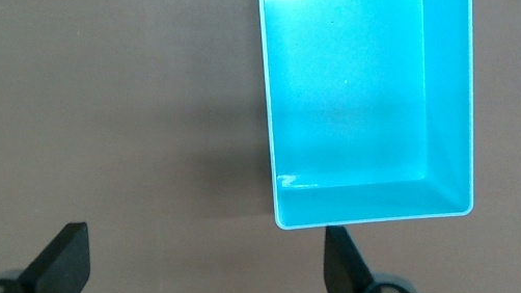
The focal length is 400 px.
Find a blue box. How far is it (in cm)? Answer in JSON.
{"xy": [366, 30], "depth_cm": 55.5}
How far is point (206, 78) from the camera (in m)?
0.565
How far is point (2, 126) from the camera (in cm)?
57.6
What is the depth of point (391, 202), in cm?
51.5
